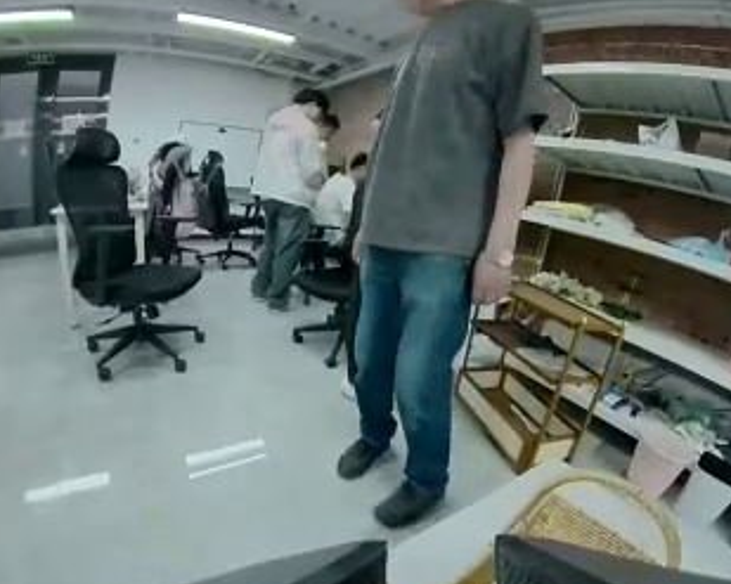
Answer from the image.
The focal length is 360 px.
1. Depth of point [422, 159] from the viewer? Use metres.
0.84
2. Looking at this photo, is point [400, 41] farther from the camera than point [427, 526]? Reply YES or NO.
YES.
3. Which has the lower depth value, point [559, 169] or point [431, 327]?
point [431, 327]
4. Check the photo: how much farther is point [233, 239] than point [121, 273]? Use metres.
2.84
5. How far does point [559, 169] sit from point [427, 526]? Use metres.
2.38
